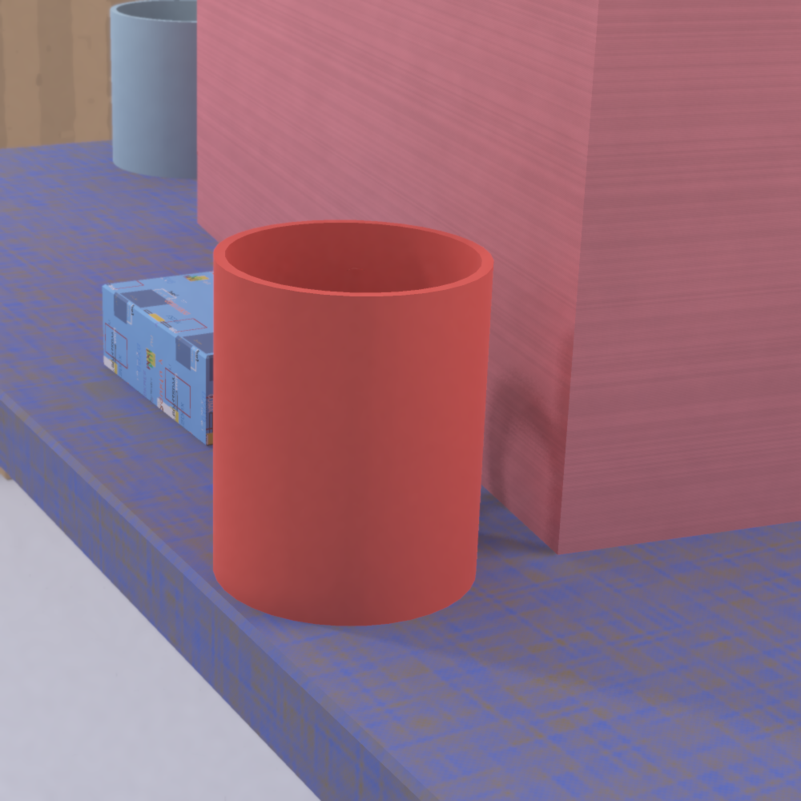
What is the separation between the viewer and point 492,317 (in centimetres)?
53.9

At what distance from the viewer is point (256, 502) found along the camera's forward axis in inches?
18.21

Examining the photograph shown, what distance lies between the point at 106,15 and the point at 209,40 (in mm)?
1426

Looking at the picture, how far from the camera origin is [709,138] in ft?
1.588

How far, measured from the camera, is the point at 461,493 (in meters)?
0.471

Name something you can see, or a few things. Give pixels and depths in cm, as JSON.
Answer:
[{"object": "mug", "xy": [348, 418], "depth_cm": 44.6}]

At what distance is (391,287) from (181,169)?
43.9cm

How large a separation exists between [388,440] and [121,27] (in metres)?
0.521

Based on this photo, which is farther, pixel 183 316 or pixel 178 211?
pixel 178 211

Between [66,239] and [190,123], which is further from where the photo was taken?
[190,123]

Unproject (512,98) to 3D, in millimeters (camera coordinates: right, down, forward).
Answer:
(32, -86, 511)

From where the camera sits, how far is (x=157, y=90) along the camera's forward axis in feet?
2.983

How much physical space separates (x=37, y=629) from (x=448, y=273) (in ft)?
4.947

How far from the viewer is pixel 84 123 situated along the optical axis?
86.23 inches

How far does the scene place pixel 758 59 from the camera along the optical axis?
481mm

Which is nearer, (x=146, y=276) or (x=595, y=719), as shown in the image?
(x=595, y=719)

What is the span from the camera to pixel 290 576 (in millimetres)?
464

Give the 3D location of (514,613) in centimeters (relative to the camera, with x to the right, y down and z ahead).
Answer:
(3.0, 5.6, 47.6)
